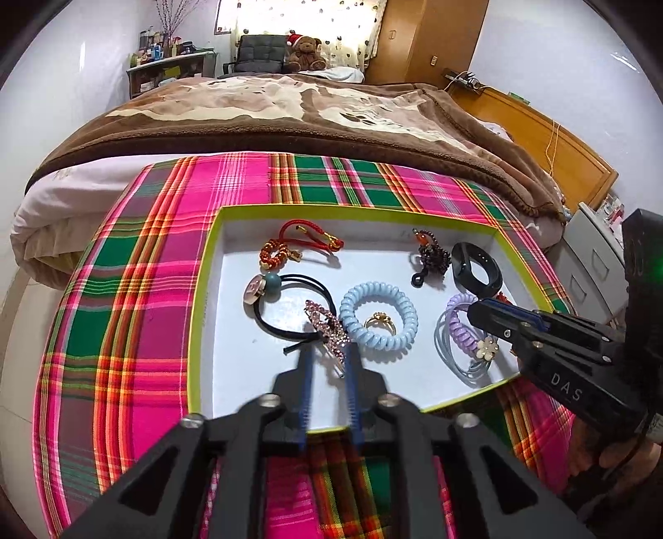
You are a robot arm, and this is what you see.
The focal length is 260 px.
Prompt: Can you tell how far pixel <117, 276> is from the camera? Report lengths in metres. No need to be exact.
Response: 0.15 m

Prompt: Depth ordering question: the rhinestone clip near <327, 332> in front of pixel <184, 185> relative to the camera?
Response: yes

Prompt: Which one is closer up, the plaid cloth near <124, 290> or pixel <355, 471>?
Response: pixel <355, 471>

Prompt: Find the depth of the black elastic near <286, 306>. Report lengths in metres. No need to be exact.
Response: 0.16 m

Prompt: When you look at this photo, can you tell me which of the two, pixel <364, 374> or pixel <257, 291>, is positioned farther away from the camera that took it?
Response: pixel <257, 291>

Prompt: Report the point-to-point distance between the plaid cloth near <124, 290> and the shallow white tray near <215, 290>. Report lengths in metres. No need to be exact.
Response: 0.08 m

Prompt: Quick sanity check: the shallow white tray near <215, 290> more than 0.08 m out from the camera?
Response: yes

